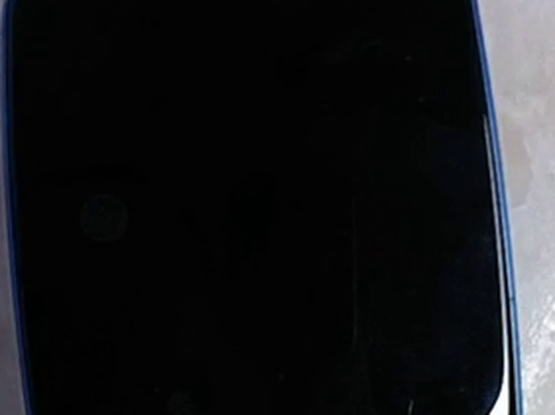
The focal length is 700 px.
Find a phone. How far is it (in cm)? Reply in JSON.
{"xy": [260, 221], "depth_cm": 9.5}
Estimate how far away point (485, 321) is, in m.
0.095
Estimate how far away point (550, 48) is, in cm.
17.0
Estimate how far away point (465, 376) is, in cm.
9.4
